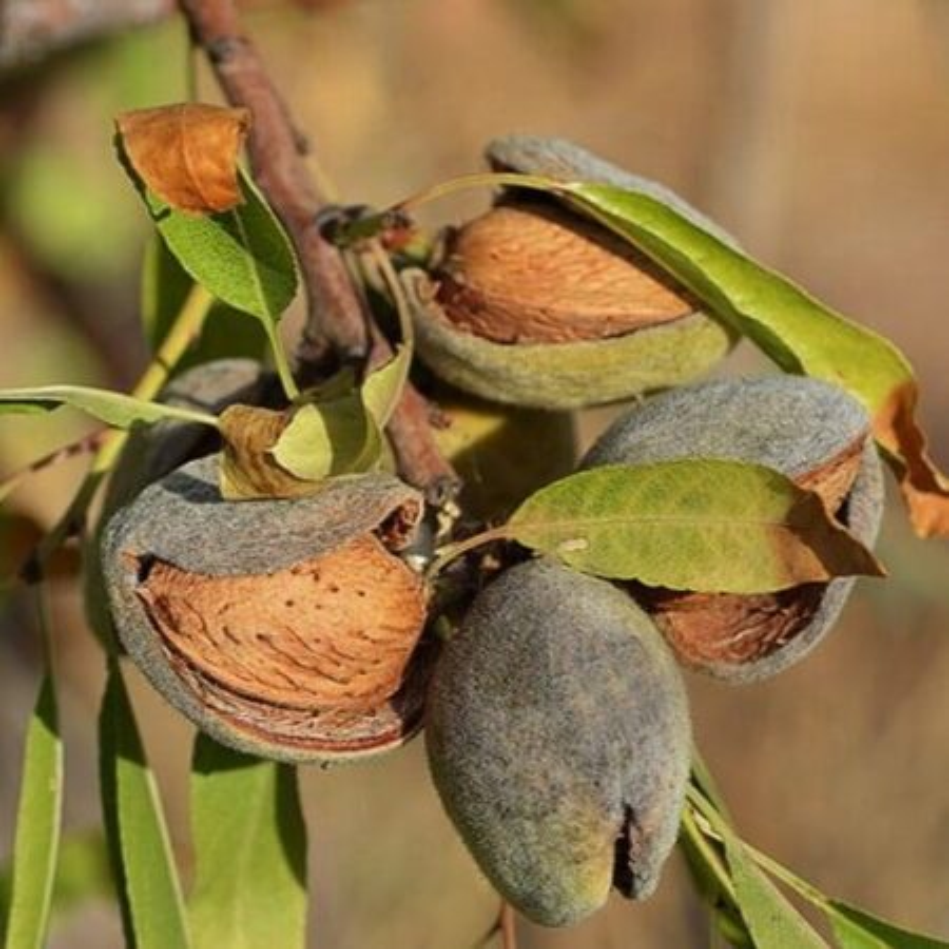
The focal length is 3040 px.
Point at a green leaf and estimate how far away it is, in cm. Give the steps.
Position in the image: (690, 526)
Endpoints: (517, 513), (872, 555)
Size in pixels = sqrt((872 - 517)^2 + (555 - 513)^2) = 357 px
Physical size ≈ 3.3 cm
Depth = focal length * physical size / size in pixels = 3040 * 3.3 / 357 = 28.1 cm
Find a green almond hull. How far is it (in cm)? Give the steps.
Position in the image: (570, 359)
Endpoints: (422, 359), (718, 359)
Size in pixels = 718 - 422 = 296 px
Physical size ≈ 3.1 cm
Depth = focal length * physical size / size in pixels = 3040 * 3.1 / 296 = 31.8 cm
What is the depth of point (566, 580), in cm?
28.4
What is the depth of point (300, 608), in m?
0.285
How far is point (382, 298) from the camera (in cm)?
34.0
